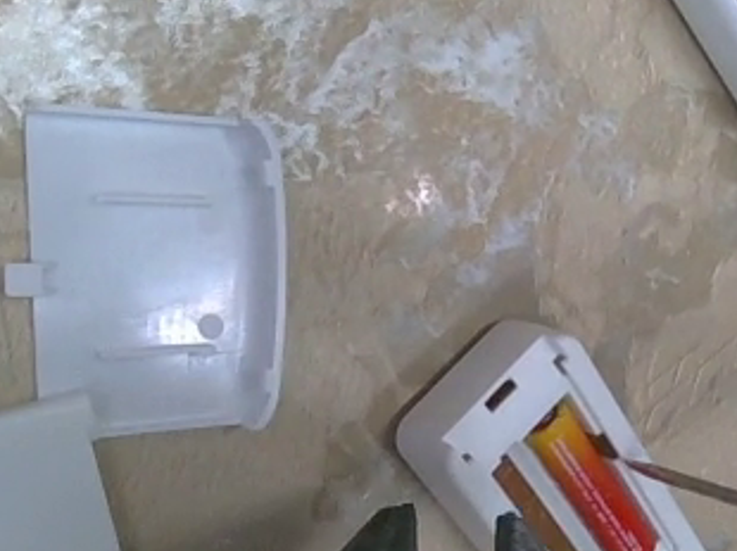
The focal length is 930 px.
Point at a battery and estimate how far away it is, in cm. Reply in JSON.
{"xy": [602, 502], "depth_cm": 17.9}
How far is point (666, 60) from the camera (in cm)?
19.3
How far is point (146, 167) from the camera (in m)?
0.137
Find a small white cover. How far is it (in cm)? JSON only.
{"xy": [153, 271], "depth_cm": 14.0}
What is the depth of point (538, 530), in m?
0.175
